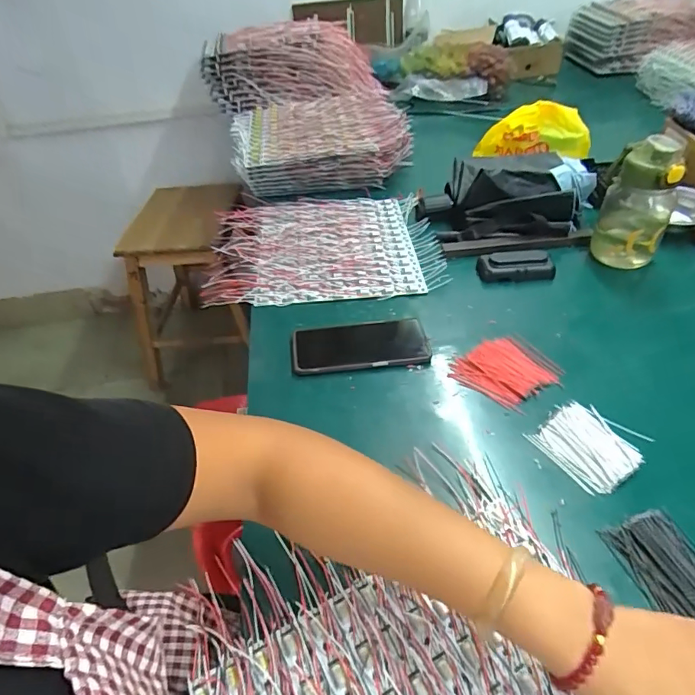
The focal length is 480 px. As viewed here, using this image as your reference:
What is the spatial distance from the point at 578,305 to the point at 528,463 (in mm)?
266

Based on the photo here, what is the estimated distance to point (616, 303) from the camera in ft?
2.06

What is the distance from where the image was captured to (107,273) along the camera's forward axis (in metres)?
1.70

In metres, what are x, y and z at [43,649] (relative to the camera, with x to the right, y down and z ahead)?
(-0.128, 0.127, 0.204)

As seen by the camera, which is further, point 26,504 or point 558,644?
point 558,644

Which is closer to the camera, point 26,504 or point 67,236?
point 26,504

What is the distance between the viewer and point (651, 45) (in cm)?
115.0

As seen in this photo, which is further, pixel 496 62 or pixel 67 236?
pixel 67 236

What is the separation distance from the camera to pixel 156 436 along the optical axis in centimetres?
27.8

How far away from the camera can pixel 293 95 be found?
1.14 m

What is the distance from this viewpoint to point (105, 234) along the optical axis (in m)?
1.60

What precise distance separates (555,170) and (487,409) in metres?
0.42

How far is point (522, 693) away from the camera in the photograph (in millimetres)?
329

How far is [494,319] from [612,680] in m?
0.42

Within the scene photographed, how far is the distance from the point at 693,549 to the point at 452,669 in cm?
22.9

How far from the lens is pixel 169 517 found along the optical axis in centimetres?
26.8

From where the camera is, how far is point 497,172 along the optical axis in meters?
0.72

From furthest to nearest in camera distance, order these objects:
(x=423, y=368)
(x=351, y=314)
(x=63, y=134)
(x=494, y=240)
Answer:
(x=63, y=134)
(x=494, y=240)
(x=351, y=314)
(x=423, y=368)

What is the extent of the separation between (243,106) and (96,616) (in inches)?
46.55

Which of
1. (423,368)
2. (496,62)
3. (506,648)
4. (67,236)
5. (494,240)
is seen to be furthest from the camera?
(67,236)

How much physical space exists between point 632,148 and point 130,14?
1.05 m

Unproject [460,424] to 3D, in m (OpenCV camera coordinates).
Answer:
(0.121, 0.081, 0.504)

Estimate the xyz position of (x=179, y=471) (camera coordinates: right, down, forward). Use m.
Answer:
(-0.098, 0.072, 0.279)
